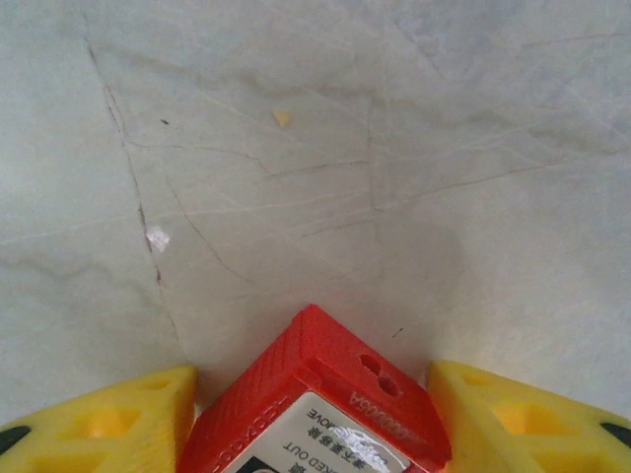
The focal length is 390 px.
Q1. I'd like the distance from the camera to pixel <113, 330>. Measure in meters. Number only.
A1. 0.089

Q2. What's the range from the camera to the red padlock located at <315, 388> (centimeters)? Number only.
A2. 6.8

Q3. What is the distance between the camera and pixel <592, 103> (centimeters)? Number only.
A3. 7.4

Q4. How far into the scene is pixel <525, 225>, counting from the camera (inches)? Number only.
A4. 3.2

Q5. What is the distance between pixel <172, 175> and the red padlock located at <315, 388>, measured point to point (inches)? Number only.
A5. 2.0

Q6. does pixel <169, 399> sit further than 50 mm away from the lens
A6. yes

